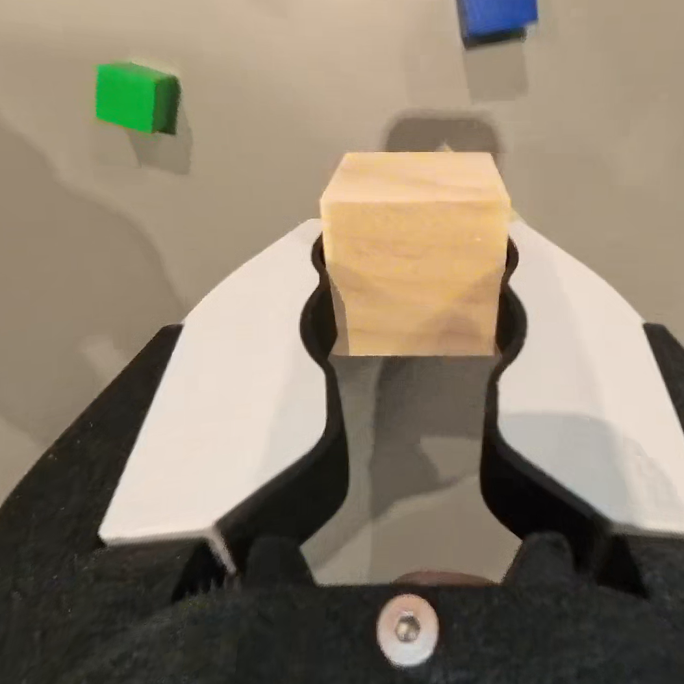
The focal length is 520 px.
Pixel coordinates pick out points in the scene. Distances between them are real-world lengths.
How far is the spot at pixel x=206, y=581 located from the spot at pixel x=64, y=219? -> Close to 21.8cm.
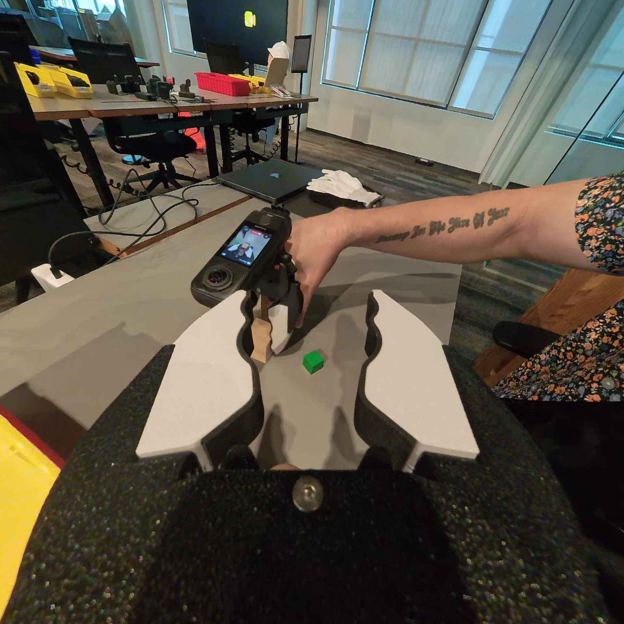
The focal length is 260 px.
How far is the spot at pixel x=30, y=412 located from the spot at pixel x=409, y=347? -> Close to 39.6cm.
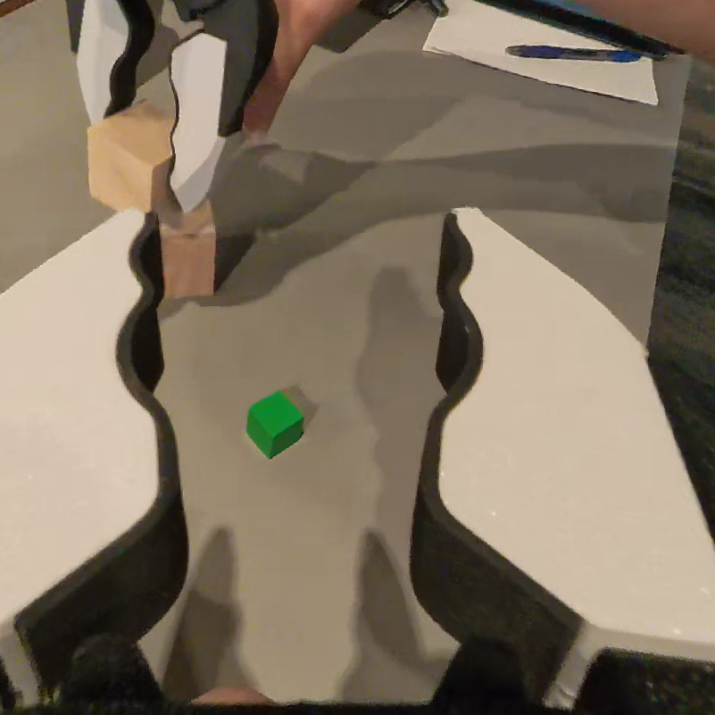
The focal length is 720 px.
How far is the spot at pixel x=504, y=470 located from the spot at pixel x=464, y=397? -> Close to 1.1cm.
